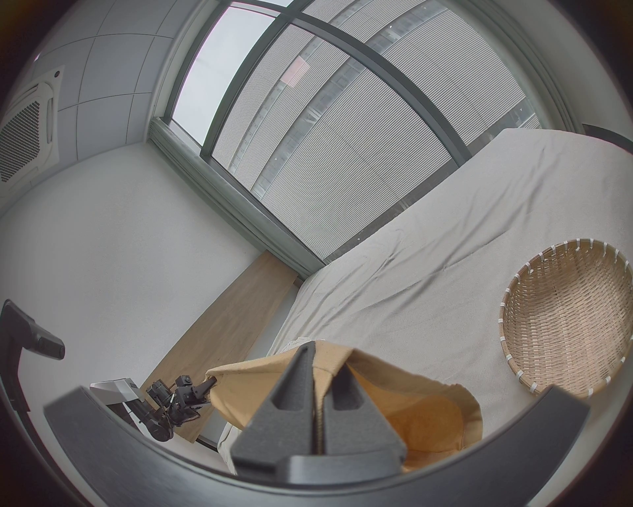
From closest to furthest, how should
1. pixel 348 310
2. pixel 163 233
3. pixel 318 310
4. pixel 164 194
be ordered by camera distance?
pixel 348 310 < pixel 318 310 < pixel 163 233 < pixel 164 194

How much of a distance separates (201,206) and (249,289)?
94.9 cm

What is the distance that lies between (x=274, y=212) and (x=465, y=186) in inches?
54.98

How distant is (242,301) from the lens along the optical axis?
1.154 metres

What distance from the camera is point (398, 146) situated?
94.0 centimetres

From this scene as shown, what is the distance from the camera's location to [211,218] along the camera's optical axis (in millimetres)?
1433

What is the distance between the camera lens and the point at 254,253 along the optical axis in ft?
5.078

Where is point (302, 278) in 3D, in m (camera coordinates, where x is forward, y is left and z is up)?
(1.637, 0.141, -0.234)

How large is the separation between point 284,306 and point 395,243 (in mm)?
1023

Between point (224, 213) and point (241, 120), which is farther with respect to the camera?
point (224, 213)

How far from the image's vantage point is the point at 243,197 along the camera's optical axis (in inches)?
53.32

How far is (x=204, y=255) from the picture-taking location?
3.965ft

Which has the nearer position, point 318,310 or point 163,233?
point 318,310

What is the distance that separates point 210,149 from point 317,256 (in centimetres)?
149.8

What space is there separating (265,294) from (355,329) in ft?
2.958

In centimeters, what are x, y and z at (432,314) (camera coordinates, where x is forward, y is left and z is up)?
(37.8, -30.0, -15.5)

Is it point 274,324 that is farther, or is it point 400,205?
point 274,324

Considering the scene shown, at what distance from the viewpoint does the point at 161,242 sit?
1014 millimetres

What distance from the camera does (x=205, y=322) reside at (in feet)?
3.016

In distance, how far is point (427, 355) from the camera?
0.310 m

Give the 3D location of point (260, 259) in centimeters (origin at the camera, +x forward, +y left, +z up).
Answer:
(147.4, 49.4, -4.9)

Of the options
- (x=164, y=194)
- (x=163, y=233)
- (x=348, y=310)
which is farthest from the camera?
(x=164, y=194)

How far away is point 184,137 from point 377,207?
2035 millimetres
